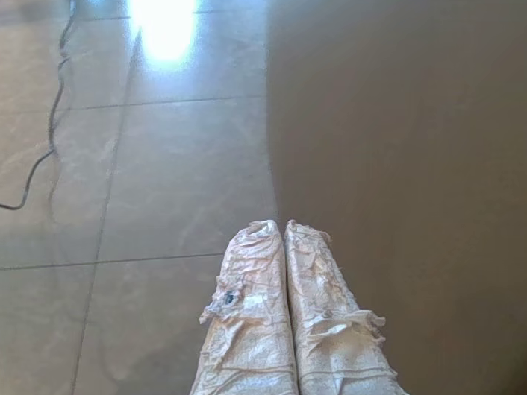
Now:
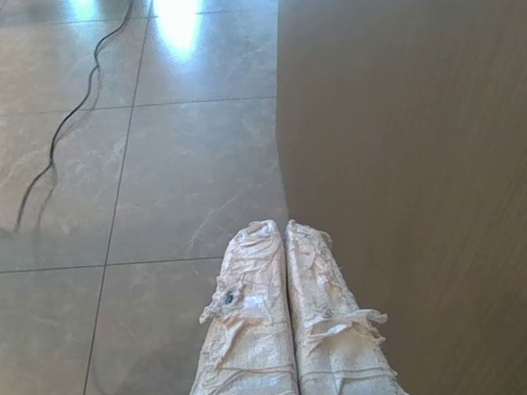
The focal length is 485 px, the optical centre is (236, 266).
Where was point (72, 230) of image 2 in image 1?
[62, 228]
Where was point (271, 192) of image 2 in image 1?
[261, 190]
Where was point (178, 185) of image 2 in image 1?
[168, 183]
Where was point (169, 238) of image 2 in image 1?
[159, 235]
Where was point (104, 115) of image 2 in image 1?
[96, 113]
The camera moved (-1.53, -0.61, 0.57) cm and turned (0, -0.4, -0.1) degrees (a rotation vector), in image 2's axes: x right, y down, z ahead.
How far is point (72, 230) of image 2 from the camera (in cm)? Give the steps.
In image 1: (62, 228)
Lens distortion: small
Corrected for the turn = (62, 228) rotated by (0, 0.4, 0.1) degrees = (66, 228)
Disparity in x = 66 − 72 = -6 px, too small to triangulate
Estimated depth ≈ 108.4 cm
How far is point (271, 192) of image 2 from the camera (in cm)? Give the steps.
In image 1: (261, 190)
Lens distortion: small
Corrected for the turn = (261, 190) rotated by (0, 0.4, 0.1) degrees = (265, 190)
Disparity in x = 265 − 271 = -6 px, too small to triangulate
Estimated depth ≈ 113.9 cm
